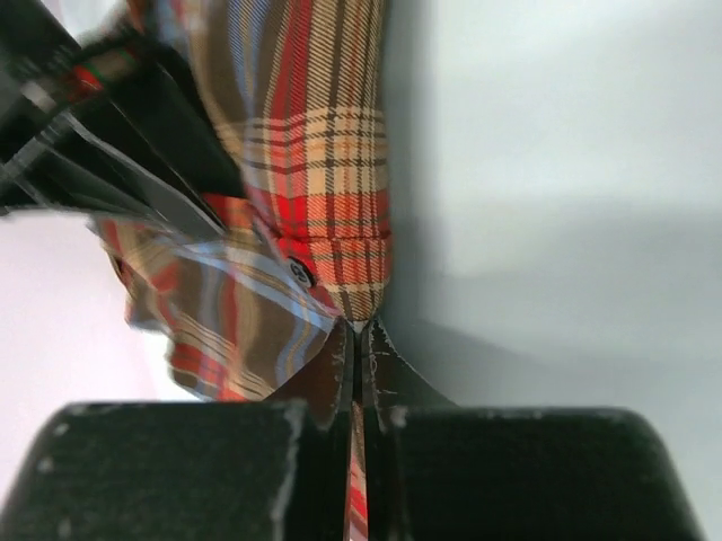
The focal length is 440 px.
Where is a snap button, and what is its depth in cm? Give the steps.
Position in the image: (299, 271)
Endpoints: (291, 258), (310, 286)
Span in pixels = √((310 - 291)² + (286 - 258)²) = 34 px
Physical span ≈ 1.1 cm
Distance from the camera = focal length · physical span / span in pixels = 440 · 1.1 / 34 = 14.2 cm
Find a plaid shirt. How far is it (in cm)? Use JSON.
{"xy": [287, 70], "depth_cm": 13.4}
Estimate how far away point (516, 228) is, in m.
0.134
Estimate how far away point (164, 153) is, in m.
0.193
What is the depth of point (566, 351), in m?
0.131
